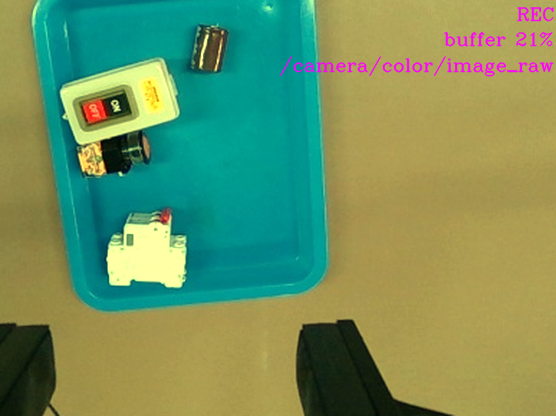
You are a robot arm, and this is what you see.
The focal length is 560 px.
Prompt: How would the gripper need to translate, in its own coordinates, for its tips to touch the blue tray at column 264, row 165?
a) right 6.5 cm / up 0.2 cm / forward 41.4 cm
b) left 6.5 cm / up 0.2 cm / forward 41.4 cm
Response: a)

